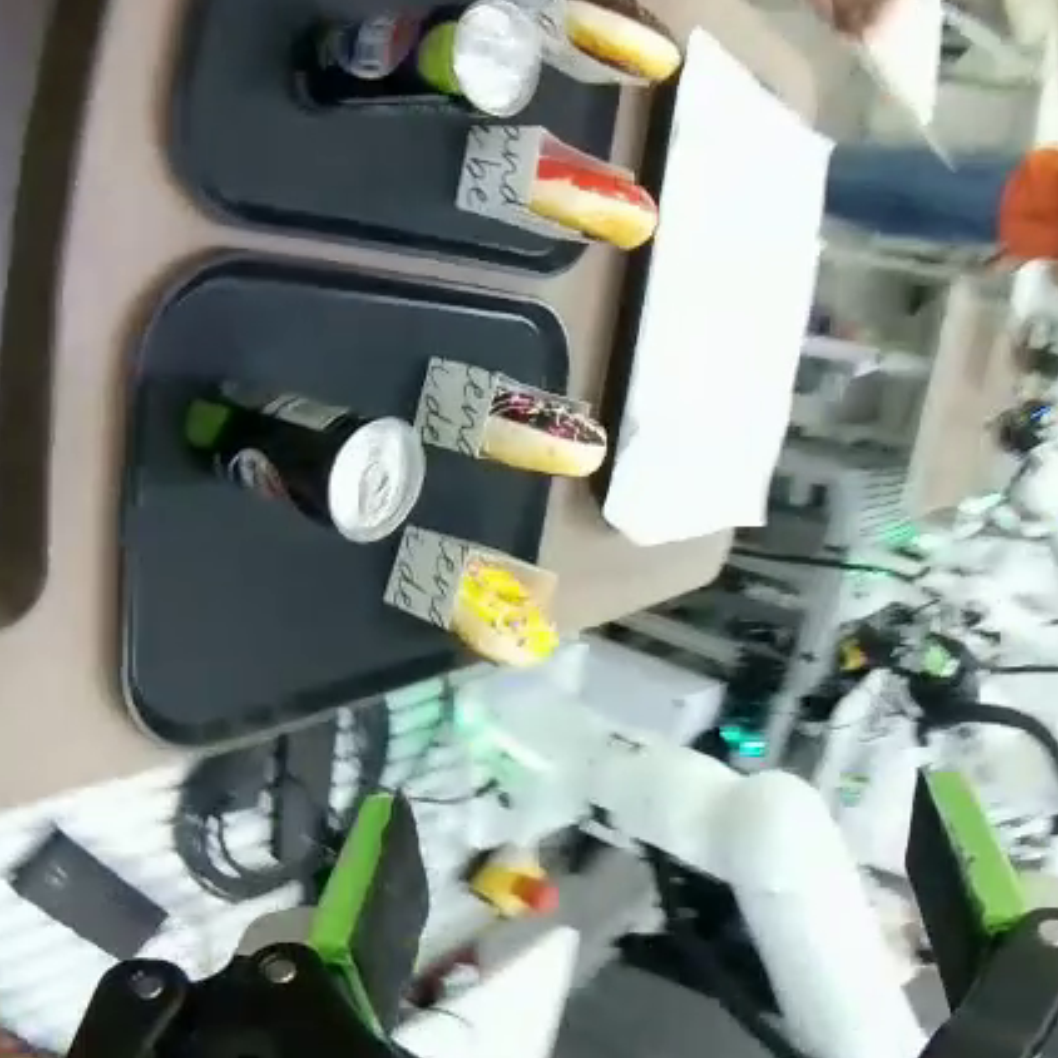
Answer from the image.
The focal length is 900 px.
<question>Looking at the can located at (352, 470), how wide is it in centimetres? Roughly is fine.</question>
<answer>4</answer>
